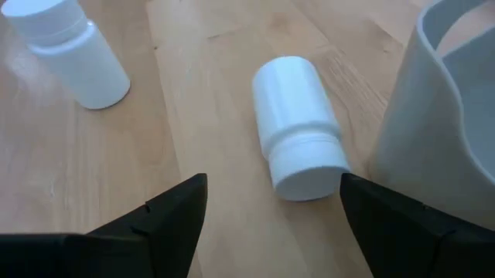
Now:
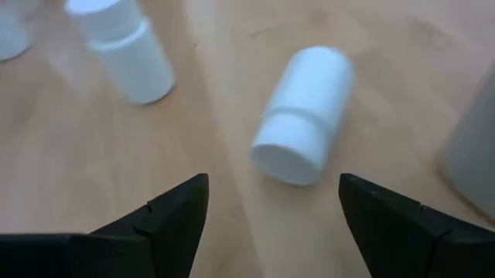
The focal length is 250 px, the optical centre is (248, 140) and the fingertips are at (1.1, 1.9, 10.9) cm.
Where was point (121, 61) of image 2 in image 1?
[67, 65]
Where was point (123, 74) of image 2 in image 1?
[71, 79]
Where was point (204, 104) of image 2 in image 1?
[159, 109]
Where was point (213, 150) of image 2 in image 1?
[165, 158]
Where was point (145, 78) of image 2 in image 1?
[95, 83]
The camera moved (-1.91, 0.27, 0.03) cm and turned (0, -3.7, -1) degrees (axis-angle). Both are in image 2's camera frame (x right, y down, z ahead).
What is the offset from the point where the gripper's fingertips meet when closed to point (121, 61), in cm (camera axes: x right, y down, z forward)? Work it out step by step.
Same point in image 1: (67, 65)
Lens distortion: small, but the point shifts too little to triangulate reliably
Depth by eye ≈ 15.6 cm
Right of the camera = (x − centre x) × depth / focal length = (121 − 248) × 15.6 / 250 = -7.9 cm
Down from the camera = (y − centre y) × depth / focal length = (61 − 140) × 15.6 / 250 = -4.9 cm
Offset = (right, down, depth) − fingertips = (-7.9, -4.9, 15.6) − (1.1, 1.9, 10.9) = (-9.0, -6.8, 4.7) cm
Between the fingers? no
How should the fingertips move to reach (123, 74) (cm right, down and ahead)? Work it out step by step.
Same point in image 1: (71, 79)
Lens distortion: small
Corrected for the turn = (71, 79) rotated by (0, 3.7, 1) degrees = (95, 79)
Parallax in x = 95 − 123 = -28 px
Pixels from centre = 95 − 248 = -153 px
Depth = (focal length × move right − pixels from centre × move ahead) / parallax = (250 × (-1.91) − (-153) × 0.03) / (-28) = (-477.5 − (-4.59)) / (-28) = -472.91 / (-28) = 16.9 cm
Right of the camera = (x − centre x) × depth / focal length = (123 − 248) × 16.9 / 250 = -8.4 cm
Down from the camera = (y − centre y) × depth / focal length = (74 − 140) × 16.9 / 250 = -4.5 cm
Offset = (right, down, depth) − fingertips = (-8.4, -4.5, 16.9) − (1.1, 1.9, 10.9) = (-9.5, -6.4, 6.0) cm
Between the fingers? no
